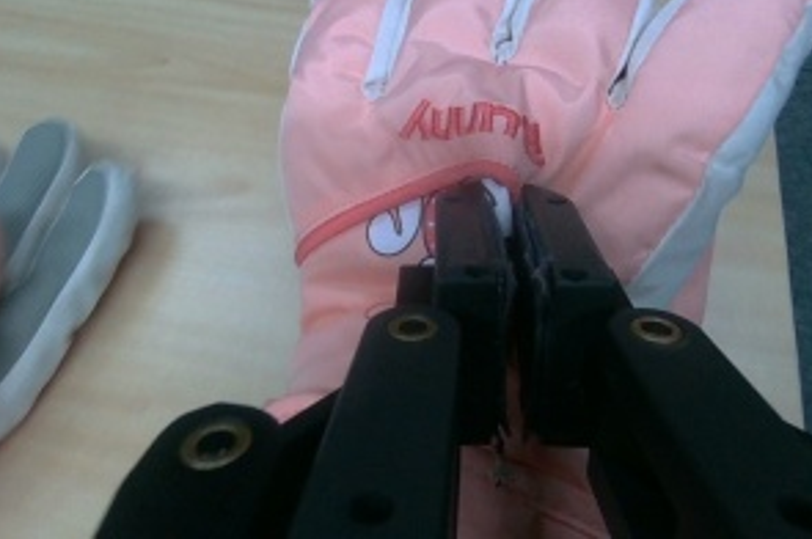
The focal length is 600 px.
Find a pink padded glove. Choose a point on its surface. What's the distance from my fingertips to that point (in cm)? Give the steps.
Where the fingertips would meet: pixel (486, 254), depth ≈ 11.2 cm
Pink padded glove: pixel (551, 119), depth ≈ 13.2 cm
Ahead = object depth - fingertip depth = 13.2 - 11.2 = 2.0 cm
Right of the fingertips ≈ 1.6 cm
Down from the fingertips ≈ -2.8 cm
Total distance = √(ahead² + right² + down²) = √(2.0² + 1.6² + (-2.8)²) = 3.8 cm
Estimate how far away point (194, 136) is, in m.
0.272
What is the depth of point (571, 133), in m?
0.131
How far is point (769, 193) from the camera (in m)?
0.254
